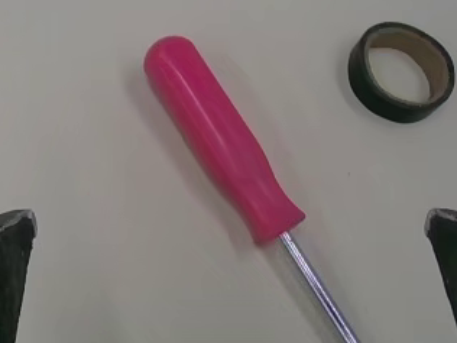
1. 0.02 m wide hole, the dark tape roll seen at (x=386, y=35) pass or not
nope
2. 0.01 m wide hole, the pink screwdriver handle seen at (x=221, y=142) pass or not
nope
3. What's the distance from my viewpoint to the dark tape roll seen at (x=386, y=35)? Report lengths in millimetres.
It's 244 mm away.
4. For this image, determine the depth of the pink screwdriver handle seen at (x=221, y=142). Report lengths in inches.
It's roughly 8.0 in from the lens.
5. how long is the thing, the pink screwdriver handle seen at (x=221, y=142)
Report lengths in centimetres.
I make the pink screwdriver handle seen at (x=221, y=142) about 8.6 cm.
